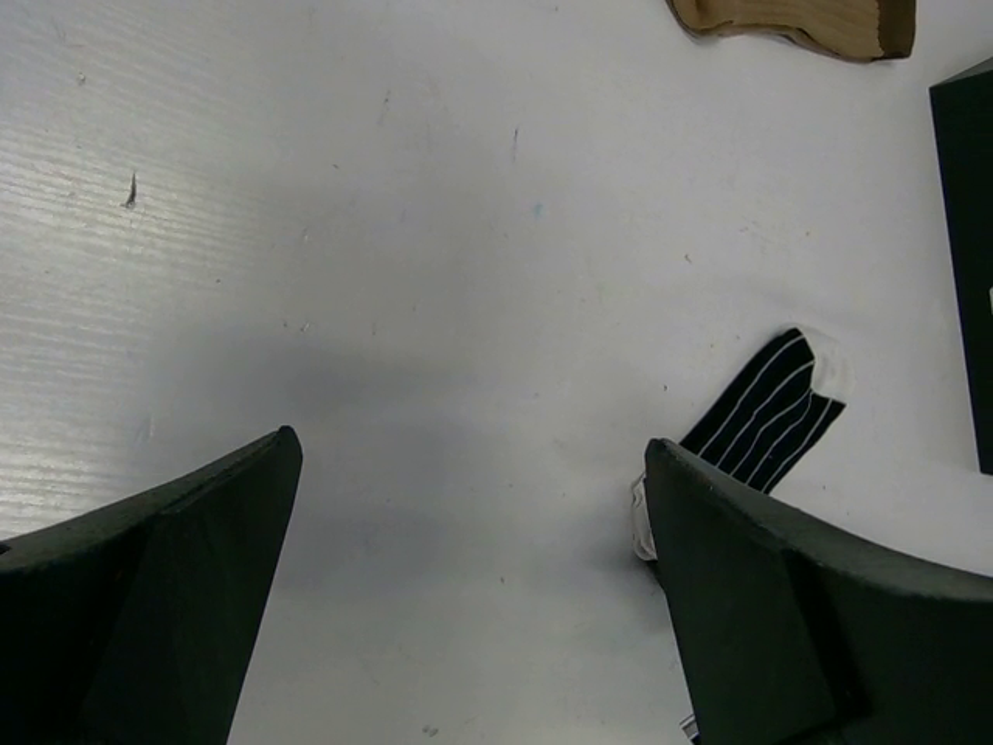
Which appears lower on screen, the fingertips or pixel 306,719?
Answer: pixel 306,719
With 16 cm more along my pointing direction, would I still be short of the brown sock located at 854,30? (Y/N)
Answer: Y
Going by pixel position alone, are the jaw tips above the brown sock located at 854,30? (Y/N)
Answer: N
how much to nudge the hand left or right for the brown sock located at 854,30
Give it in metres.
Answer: right 0.228 m
